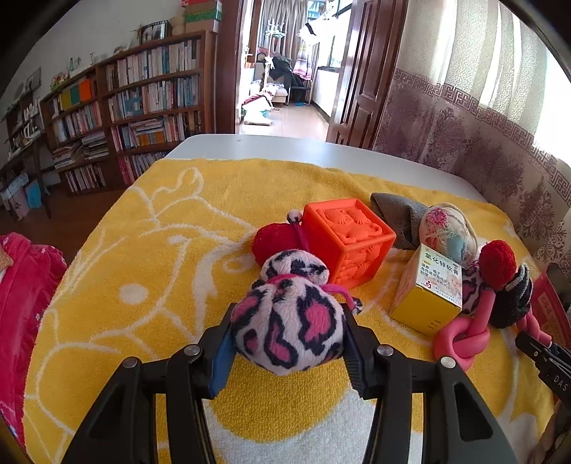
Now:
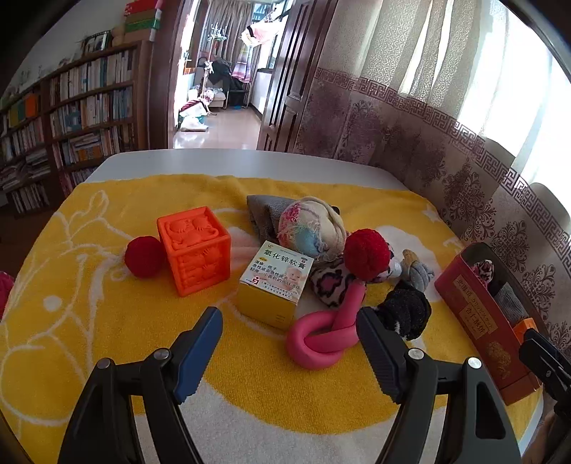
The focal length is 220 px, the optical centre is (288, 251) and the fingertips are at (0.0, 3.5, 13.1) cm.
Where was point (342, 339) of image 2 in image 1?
[475, 345]
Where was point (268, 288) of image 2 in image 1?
[440, 293]
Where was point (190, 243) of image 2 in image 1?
[358, 237]
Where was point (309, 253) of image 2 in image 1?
[456, 260]
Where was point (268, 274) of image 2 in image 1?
[436, 279]
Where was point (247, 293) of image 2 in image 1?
[416, 297]
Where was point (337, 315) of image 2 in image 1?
[472, 322]
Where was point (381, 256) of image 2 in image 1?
[513, 267]
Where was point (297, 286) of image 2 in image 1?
[458, 292]
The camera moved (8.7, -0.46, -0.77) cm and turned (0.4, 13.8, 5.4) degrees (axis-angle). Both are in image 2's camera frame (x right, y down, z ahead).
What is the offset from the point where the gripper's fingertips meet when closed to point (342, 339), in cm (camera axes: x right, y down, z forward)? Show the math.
Match in image 1: (475, 345)
Lens distortion: too large to triangulate
Depth by eye ≈ 15.6 cm
Right of the camera ≈ 4.1 cm
Down from the camera ≈ 6.7 cm
Offset = (right, down, depth) − fingertips = (4.1, 6.7, 15.6) − (0.0, 3.5, 13.1) = (4.1, 3.2, 2.5) cm
Would the fingertips close on that exact spot? no
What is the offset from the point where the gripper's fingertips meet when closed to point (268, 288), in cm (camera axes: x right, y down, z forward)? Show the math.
Match in image 1: (440, 293)
Lens distortion: too large to triangulate
Depth by eye ≈ 15.0 cm
Right of the camera = (x − centre x) × depth ÷ focal length = (268 − 288) × 15.0 ÷ 220 = -1.4 cm
Down from the camera = (y − centre y) × depth ÷ focal length = (288 − 251) × 15.0 ÷ 220 = 2.5 cm
Offset = (right, down, depth) − fingertips = (-1.4, 2.5, 15.0) − (0.0, 3.5, 13.1) = (-1.4, -1.0, 1.9) cm
Would the fingertips close on that exact spot? no
